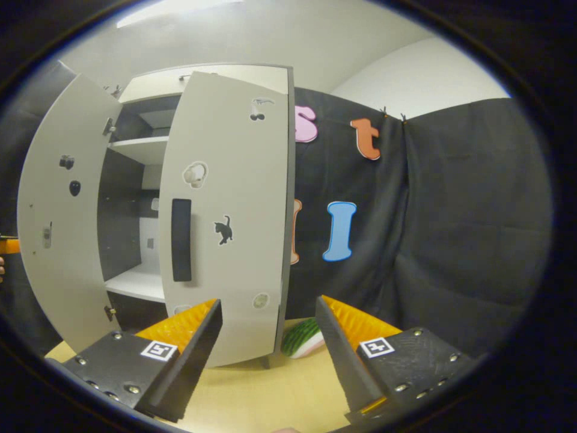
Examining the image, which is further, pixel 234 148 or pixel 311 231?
pixel 311 231

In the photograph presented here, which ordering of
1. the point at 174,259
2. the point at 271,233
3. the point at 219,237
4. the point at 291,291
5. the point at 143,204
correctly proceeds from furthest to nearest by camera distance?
the point at 291,291 > the point at 143,204 > the point at 271,233 > the point at 219,237 > the point at 174,259

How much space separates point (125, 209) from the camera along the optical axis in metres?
0.466

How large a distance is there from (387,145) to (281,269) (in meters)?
1.011

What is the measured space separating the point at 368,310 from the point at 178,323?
1.202 metres

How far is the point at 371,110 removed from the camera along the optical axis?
951mm

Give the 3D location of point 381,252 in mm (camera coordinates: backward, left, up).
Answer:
(-965, -520, -218)

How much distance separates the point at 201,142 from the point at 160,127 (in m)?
0.501

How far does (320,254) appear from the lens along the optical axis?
0.861 metres

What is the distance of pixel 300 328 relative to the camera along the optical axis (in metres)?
0.613

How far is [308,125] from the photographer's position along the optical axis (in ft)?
2.674

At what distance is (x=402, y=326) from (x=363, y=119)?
138.9cm

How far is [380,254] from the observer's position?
0.966m

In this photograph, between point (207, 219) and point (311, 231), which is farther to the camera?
point (311, 231)

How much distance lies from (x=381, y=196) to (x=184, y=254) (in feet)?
3.185

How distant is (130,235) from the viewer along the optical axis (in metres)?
0.498

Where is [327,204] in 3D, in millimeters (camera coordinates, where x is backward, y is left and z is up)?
(-856, -179, 63)

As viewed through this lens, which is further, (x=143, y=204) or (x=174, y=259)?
(x=143, y=204)

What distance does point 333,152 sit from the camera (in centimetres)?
85.6

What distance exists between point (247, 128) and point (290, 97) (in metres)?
0.196

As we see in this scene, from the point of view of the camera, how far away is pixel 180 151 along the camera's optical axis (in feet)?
0.883

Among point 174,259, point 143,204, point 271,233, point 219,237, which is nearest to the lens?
point 174,259

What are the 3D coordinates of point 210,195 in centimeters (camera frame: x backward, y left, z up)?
(-31.8, 13.6, 4.4)
